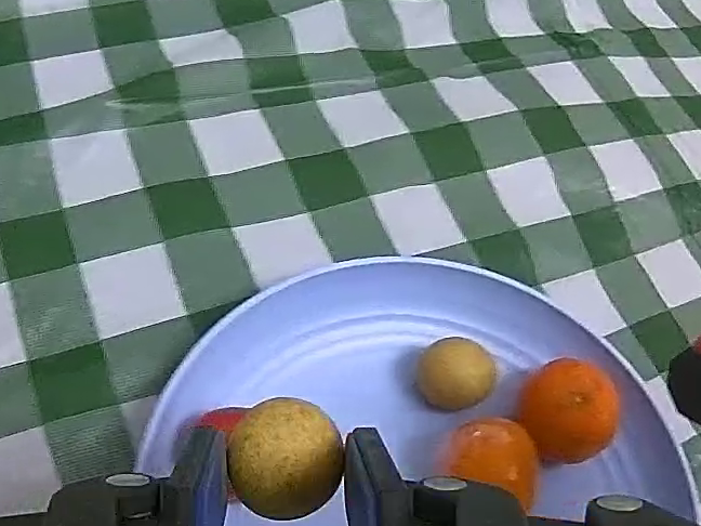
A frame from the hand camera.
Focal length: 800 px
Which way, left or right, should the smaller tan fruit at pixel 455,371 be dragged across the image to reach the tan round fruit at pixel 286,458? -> left
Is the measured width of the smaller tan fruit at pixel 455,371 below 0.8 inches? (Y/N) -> N.
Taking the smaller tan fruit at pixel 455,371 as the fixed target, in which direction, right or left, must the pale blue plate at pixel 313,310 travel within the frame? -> right
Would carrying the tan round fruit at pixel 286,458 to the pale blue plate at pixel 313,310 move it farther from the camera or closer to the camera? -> farther
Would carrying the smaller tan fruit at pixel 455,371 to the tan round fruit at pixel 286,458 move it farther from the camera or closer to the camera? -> closer
